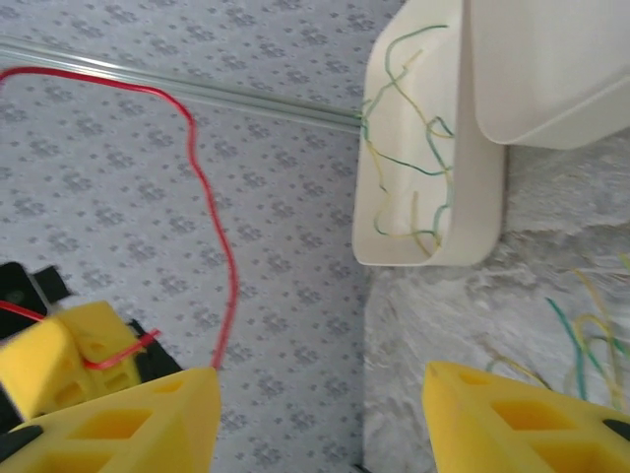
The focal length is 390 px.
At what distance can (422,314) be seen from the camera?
541 millimetres

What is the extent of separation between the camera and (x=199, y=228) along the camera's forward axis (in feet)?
2.46

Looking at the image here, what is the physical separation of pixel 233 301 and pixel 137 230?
0.734ft

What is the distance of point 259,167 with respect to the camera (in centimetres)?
81.9

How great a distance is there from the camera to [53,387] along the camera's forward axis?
0.15m

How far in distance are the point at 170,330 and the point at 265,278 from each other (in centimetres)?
19.7

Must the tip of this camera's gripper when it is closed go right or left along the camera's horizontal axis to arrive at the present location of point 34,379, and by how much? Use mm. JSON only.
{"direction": "left", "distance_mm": 113}

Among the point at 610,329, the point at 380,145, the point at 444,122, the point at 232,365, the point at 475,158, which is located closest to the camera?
the point at 610,329

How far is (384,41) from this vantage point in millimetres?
612

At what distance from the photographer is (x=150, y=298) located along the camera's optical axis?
692 millimetres

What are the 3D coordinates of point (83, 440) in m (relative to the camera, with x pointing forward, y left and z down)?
(0.061, 0.038, 0.033)

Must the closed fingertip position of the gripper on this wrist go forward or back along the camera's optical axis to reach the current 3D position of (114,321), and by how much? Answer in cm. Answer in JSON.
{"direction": "forward", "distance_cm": 8.7}

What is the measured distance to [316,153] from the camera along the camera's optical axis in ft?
2.85

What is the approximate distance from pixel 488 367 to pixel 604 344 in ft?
0.43

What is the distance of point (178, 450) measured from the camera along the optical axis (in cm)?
7.0

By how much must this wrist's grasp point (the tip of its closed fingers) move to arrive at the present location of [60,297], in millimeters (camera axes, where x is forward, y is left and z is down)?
(146, 162, 2)

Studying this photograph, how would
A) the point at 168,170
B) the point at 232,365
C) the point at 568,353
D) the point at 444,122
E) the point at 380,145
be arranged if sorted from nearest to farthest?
the point at 568,353 < the point at 444,122 < the point at 380,145 < the point at 232,365 < the point at 168,170

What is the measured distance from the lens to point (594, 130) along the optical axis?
28.7 centimetres

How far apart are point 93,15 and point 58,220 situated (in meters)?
0.36

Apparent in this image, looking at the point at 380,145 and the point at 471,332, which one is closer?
the point at 471,332

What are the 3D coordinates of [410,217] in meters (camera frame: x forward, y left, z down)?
(0.598, -0.147, -0.031)

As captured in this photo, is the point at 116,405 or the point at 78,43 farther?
the point at 78,43

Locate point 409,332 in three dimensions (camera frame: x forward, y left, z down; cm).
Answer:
(56.8, -13.8, 14.1)

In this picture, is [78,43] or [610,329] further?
[78,43]

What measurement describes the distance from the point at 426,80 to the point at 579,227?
361 millimetres

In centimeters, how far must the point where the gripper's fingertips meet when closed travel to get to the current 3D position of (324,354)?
69.3

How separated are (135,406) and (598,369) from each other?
1.138ft
